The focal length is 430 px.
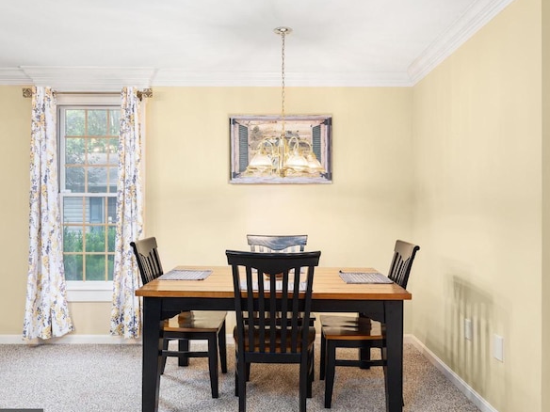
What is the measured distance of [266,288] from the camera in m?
2.75

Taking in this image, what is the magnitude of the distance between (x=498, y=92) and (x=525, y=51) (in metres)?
0.31

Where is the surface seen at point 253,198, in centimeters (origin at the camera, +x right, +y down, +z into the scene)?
(-21, -7, 421)

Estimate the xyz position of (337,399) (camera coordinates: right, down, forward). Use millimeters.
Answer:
(423, 1308, 2937)

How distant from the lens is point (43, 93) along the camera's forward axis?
158 inches

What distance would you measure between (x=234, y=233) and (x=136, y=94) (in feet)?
5.27

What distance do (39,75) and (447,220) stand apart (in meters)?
3.87

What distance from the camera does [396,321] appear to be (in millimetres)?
2560

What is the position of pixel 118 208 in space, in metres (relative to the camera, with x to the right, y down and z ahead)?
(-1.46, 0.02, 4.02)

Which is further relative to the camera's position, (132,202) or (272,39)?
(132,202)

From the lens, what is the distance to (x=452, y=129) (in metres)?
3.26

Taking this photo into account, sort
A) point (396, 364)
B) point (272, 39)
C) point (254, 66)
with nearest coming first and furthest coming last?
point (396, 364)
point (272, 39)
point (254, 66)

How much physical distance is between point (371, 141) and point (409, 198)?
0.65 m

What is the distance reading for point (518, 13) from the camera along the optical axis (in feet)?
7.84

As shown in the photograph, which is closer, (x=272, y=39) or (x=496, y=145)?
(x=496, y=145)

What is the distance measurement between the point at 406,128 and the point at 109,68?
287 centimetres

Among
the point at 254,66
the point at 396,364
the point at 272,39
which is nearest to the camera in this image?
the point at 396,364

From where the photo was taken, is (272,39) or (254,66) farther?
(254,66)

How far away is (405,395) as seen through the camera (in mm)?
3021

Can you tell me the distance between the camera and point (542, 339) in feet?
7.17

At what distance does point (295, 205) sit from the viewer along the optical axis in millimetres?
4209

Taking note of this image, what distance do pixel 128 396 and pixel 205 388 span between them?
53 cm

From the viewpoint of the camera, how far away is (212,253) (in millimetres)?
4197
